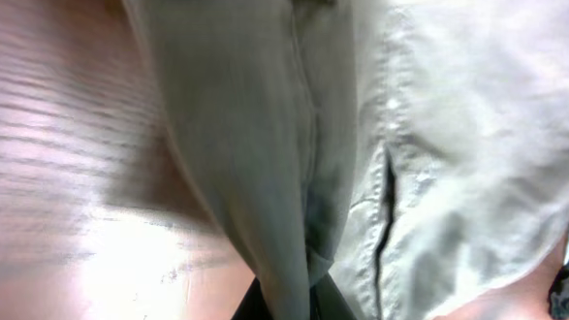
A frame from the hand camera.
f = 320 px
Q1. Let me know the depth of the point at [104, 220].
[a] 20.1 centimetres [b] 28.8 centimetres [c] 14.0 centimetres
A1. [c]

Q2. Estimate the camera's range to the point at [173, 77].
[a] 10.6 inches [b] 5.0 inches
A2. [b]

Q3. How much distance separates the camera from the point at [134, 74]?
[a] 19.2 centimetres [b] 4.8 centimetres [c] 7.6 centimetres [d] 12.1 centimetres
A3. [d]

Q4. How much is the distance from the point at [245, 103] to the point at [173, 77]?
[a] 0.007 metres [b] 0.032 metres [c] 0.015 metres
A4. [b]

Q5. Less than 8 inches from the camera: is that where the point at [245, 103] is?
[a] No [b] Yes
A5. [b]

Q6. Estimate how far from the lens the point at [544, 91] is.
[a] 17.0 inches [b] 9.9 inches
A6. [b]

